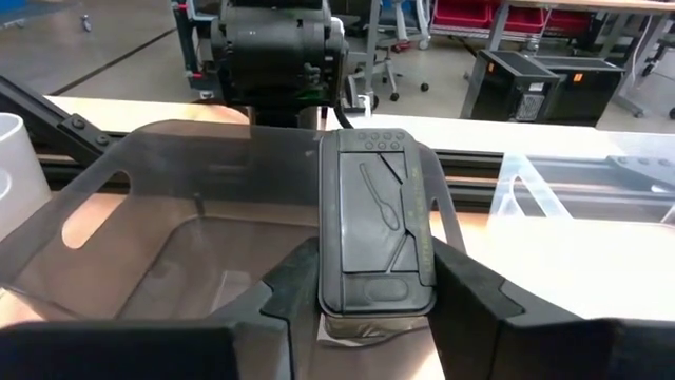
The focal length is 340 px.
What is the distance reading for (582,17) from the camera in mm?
3599

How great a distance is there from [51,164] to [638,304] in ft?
1.513

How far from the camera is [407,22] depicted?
8.228ft

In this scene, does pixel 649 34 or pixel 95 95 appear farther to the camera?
pixel 649 34

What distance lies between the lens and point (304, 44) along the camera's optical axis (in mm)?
211

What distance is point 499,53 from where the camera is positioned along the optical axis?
1936 mm

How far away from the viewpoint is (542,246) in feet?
0.878

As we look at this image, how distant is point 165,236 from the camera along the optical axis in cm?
25.3

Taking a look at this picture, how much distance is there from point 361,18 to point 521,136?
2464mm

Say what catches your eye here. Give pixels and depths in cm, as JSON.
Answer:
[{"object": "dark boxy tin", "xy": [375, 221], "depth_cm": 9.6}]

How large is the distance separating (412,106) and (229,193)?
8.077 ft

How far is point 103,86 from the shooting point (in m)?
2.484

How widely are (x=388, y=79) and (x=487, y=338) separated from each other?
116.53 inches

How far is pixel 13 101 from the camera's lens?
24.5 centimetres

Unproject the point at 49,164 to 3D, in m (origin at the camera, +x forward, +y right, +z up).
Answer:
(0.286, -0.246, 0.024)

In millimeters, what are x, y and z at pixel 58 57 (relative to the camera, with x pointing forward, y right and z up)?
(2887, -2395, 1148)

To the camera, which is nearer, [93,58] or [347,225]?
[347,225]

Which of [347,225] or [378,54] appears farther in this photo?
[378,54]
